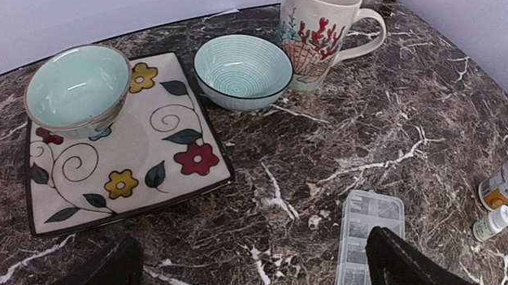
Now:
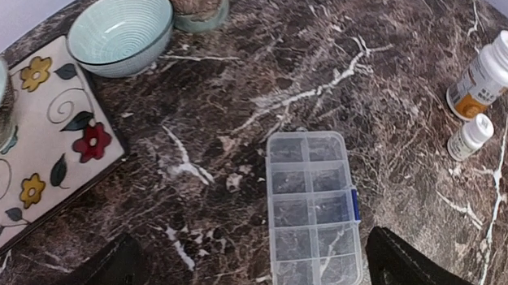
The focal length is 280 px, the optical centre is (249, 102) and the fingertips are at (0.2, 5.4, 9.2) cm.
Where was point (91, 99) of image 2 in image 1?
[201, 121]
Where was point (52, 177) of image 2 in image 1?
[148, 178]
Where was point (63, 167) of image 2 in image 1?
[162, 173]
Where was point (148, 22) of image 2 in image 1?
[261, 70]
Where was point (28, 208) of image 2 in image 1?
[114, 199]
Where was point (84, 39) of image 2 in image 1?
[203, 65]
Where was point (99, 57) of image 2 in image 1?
[212, 85]
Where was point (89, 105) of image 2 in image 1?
[198, 126]
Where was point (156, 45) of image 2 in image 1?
[276, 95]
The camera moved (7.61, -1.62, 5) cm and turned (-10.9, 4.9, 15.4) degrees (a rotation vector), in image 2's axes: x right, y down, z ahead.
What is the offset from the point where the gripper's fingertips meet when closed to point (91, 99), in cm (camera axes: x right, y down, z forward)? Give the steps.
Match in image 1: (201, 121)
Lens distortion: too large to triangulate
Estimated depth ≈ 24.0 cm
Right of the camera ≈ -15.2 cm
Down from the camera ≈ -0.3 cm
Offset = (right, down, depth) − fingertips = (-15.2, -0.3, 24.0) − (0.2, 5.4, 9.2) = (-15.4, -5.7, 14.8) cm
Between the fingers? no
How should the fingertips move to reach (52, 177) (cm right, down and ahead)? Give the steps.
Match in image 1: (148, 178)
Lens distortion: too large to triangulate
Estimated depth ≈ 20.3 cm
Right of the camera ≈ -17.8 cm
Down from the camera ≈ 6.8 cm
Offset = (right, down, depth) − fingertips = (-17.8, 6.8, 20.3) − (0.2, 5.4, 9.2) = (-18.0, 1.4, 11.1) cm
Between the fingers? no
